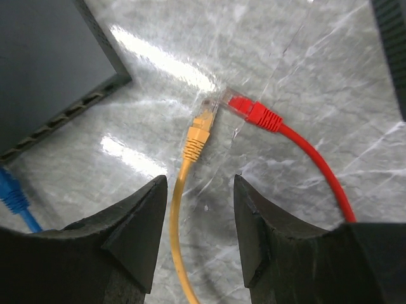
**Question:** Less than 40 centimeters between the lens and the red plug seen at (250,108)?
**Answer:** yep

**Question:** Estimate how far from the lens the yellow plug seen at (200,130) is. In cm, please.
**Answer:** 16.1 centimeters.

**Question:** Which is the more faraway one, the surface at (168,204) or the surface at (251,230)?
**Answer:** The surface at (168,204), it's more distant.

**Question:** Need to know if the surface at (110,72) is further from the camera than the surface at (143,265).
**Answer:** yep

**Question:** What distance separates the surface at (353,260) from the camera, in cm?
**Answer:** Approximately 3.2 centimeters.

**Question:** Report the depth value at the surface at (223,206). In cm, please.
**Answer:** That's 18.0 centimeters.

**Question:** Estimate the camera's range to the surface at (353,142). In cm, please.
**Answer:** 16.8 centimeters, roughly.

